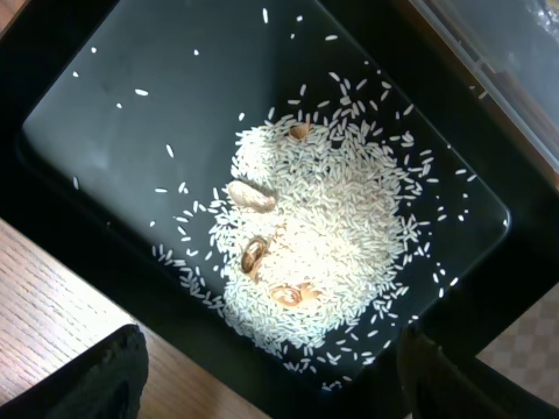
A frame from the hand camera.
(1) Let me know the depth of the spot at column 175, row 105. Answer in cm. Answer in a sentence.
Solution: The spot at column 175, row 105 has a depth from the camera of 19.7 centimeters.
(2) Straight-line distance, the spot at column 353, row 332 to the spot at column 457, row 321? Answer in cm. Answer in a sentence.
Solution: The direct distance between the spot at column 353, row 332 and the spot at column 457, row 321 works out to 6.2 centimeters.
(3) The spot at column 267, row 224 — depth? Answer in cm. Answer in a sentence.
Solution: In this image, the depth of the spot at column 267, row 224 is roughly 21.5 centimeters.
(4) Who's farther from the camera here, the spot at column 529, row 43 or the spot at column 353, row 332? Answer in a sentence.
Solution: Of the spot at column 529, row 43 and the spot at column 353, row 332, the one farther from the camera is the spot at column 353, row 332.
